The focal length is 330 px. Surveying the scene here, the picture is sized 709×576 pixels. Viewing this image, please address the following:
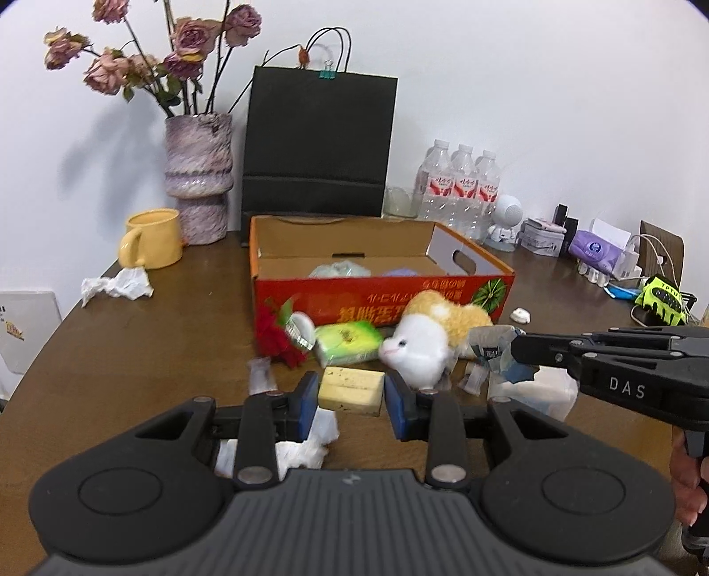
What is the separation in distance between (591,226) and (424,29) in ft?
2.040

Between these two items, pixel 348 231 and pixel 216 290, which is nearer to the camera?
pixel 216 290

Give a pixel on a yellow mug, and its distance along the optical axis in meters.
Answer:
(153,239), 0.436 meters

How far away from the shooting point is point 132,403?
0.233 meters

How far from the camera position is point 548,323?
44.0 centimetres

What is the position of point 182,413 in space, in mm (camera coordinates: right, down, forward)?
(-49, 34, 82)

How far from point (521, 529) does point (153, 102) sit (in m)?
0.770

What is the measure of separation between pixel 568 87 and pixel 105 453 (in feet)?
3.448

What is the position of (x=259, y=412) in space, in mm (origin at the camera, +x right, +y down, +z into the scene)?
(-27, 33, 87)

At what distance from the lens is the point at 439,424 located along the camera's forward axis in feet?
0.269

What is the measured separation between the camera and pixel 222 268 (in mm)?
485

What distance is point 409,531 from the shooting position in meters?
0.044

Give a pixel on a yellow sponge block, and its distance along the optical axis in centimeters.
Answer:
(351, 390), 13.7 centimeters

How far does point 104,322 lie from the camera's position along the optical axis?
1.054 feet

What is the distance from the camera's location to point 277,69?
0.451m

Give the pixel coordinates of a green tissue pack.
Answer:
(348, 339)

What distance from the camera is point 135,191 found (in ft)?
1.886

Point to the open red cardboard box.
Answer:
(380, 297)

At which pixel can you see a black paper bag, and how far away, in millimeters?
(317, 142), 520 millimeters

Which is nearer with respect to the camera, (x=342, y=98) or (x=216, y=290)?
(x=216, y=290)

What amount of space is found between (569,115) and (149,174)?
1.057m

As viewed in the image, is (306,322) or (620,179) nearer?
(306,322)

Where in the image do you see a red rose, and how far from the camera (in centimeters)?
(274,332), 28.6 centimeters
